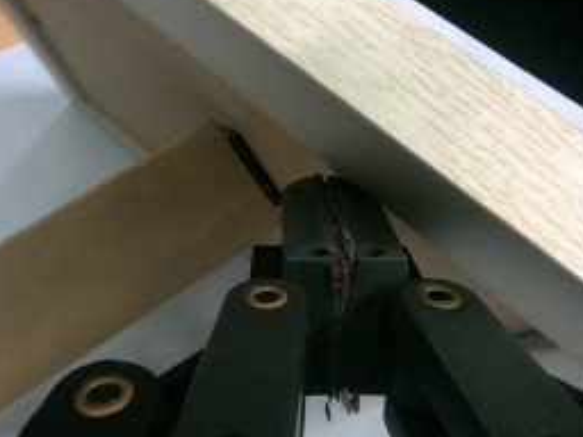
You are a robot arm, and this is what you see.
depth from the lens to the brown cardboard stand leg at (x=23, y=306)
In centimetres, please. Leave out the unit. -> 17.0
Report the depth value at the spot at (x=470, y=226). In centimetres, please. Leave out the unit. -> 9.9
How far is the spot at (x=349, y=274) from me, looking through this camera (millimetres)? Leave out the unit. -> 82
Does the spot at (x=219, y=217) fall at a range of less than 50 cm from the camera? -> yes
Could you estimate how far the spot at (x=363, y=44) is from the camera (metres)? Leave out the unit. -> 0.100
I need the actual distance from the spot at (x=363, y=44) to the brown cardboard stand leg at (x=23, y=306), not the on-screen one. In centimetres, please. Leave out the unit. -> 14.5
